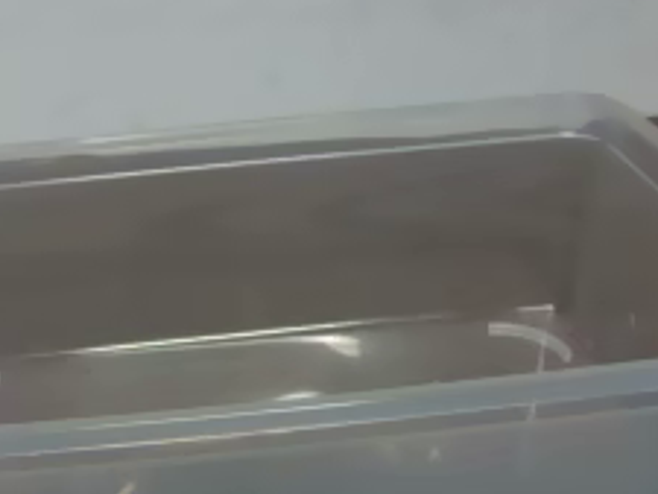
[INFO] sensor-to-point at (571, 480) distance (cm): 26.6
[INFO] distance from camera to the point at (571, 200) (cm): 40.6
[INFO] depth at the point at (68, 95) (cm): 57.9
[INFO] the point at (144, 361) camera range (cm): 41.5
